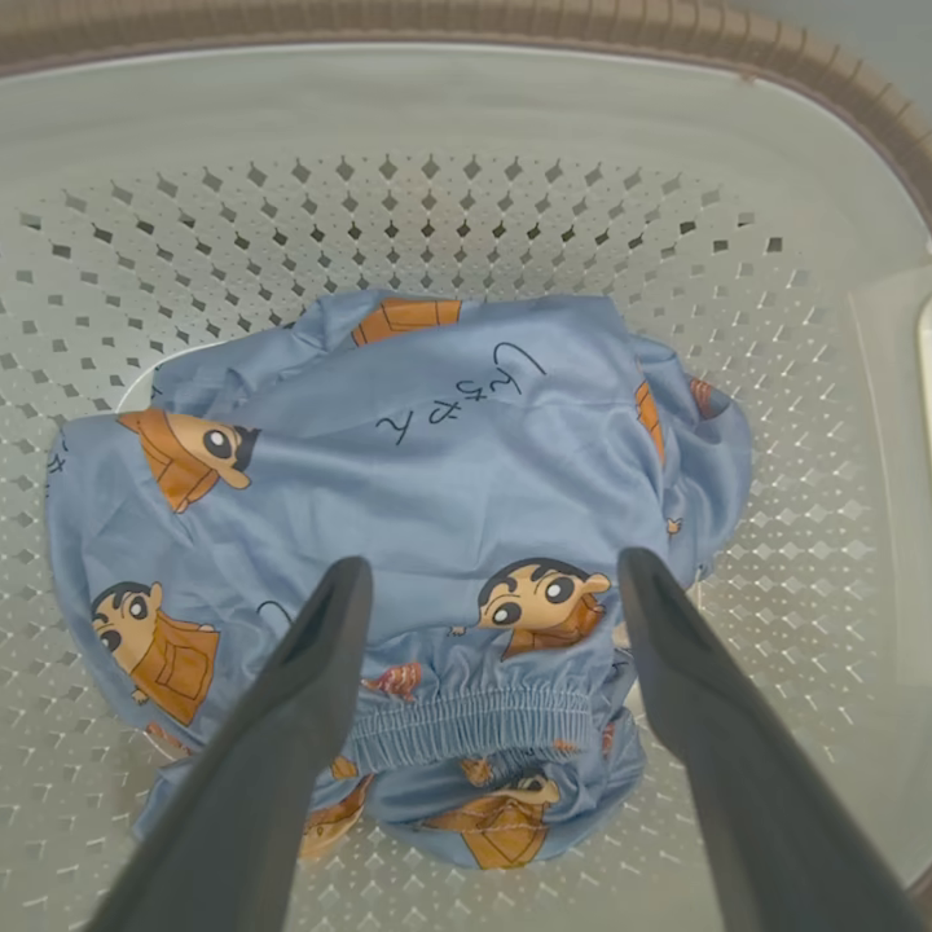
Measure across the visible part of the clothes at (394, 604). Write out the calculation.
Actual size ~ 17.1 cm
Edges: (387, 832), (405, 295)
Apparent size = sqrt((405 - 387)**2 + (832 - 295)**2) = 537 px
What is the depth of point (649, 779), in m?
0.212
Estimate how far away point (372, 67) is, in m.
0.146
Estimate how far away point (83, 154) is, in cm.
15.0
